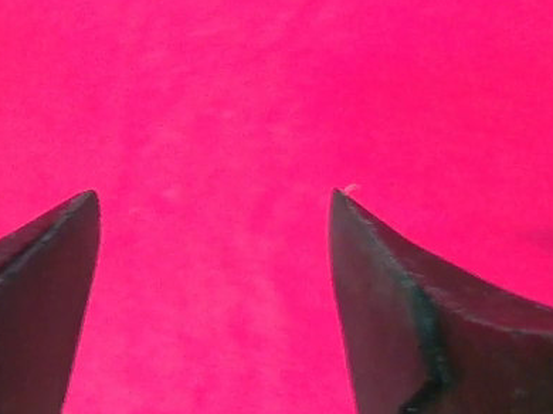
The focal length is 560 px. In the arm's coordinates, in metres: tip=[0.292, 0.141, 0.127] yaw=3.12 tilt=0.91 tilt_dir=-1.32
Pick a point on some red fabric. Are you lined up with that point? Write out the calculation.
Red fabric: pixel (209, 13)
Where the gripper would land if it went straight down: (305, 177)
Offset right in the picture ≈ -0.047 m
Offset up in the picture ≈ 0.078 m
Picture right, in the arm's axes = (cos(yaw), sin(yaw)) = (cos(3.12), sin(3.12)) = (-1.000, 0.022)
Picture up, in the arm's axes = (-sin(yaw), cos(yaw)) = (-0.022, -1.000)
Move = offset right × picture right + offset up × picture up = -0.047 × (-1.000, 0.022) + 0.078 × (-0.022, -1.000) = (0.045, -0.079) m
New position = tip + move = (0.292, 0.141) + (0.045, -0.079) = (0.337, 0.062) m
Distance to move = √(0.045² + (-0.079)²) = 0.091 m
Lined up (within 0.02 m)? 0.091 ≥ 0.02, so no
